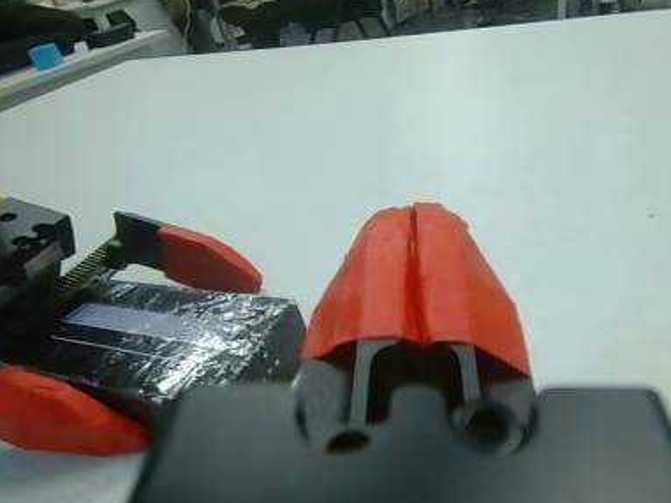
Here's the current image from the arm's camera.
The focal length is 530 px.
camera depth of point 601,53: 49.3 cm.
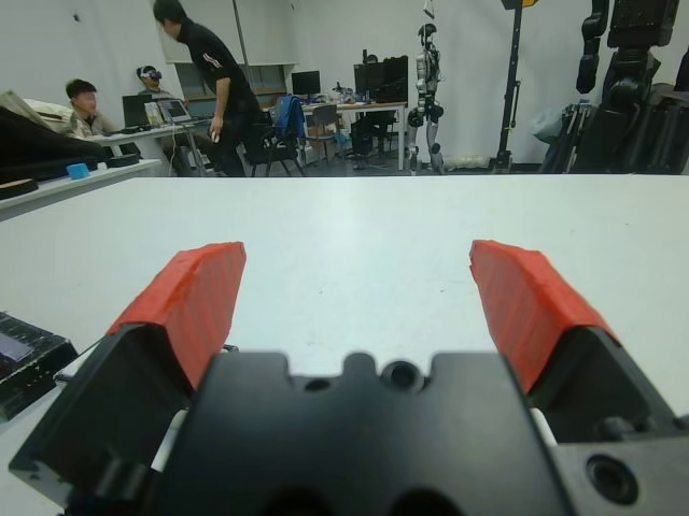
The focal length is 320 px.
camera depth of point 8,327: 23.7 cm.
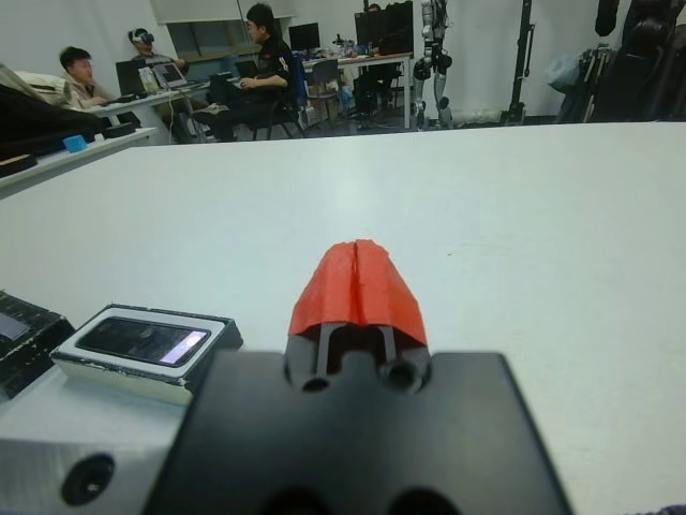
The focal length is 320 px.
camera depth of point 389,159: 52.7 cm.
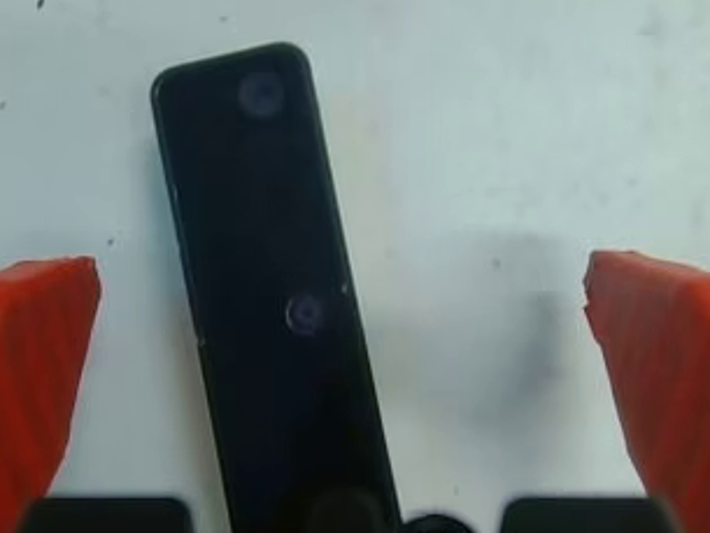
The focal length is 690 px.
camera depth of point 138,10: 13.5 cm.
